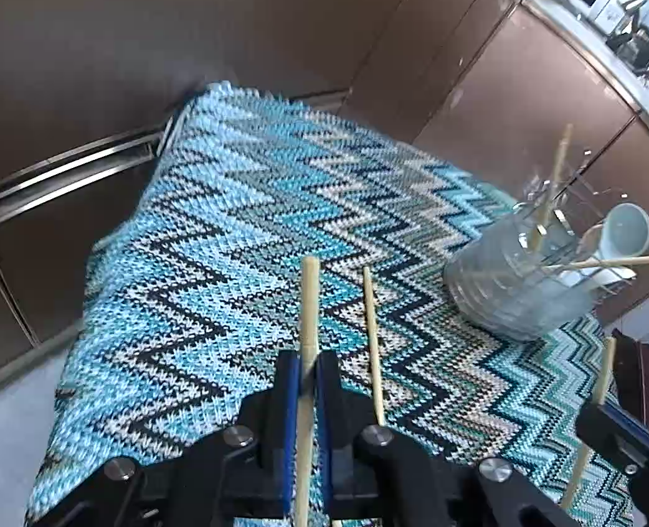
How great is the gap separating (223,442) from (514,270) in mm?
265

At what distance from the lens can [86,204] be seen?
0.340 metres

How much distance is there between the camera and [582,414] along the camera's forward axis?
138 mm

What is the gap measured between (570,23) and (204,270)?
1.090 m

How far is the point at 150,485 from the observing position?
66 millimetres

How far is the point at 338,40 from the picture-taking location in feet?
1.497

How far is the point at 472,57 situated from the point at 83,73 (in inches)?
40.19

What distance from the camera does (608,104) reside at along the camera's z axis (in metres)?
0.755

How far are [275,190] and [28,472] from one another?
610mm

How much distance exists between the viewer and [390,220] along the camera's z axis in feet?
1.173

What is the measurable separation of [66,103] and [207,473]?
30.6 centimetres

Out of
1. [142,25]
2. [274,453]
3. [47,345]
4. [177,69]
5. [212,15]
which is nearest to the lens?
[274,453]

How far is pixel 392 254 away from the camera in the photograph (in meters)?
0.333

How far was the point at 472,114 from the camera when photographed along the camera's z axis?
1.033m

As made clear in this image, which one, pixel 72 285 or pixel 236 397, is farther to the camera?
pixel 72 285

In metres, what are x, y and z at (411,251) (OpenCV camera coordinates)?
(0.080, -0.011, 0.347)

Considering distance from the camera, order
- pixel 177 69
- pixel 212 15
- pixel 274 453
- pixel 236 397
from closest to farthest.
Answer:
pixel 274 453 → pixel 236 397 → pixel 212 15 → pixel 177 69

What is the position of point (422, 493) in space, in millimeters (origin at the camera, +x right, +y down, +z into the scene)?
(19, 44, 63)

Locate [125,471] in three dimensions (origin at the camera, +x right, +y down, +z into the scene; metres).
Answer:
(-0.042, 0.045, 0.065)

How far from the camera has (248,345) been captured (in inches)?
9.12

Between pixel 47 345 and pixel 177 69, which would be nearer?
pixel 177 69

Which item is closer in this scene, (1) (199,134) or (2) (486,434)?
(2) (486,434)

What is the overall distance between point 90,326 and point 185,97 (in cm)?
25.8
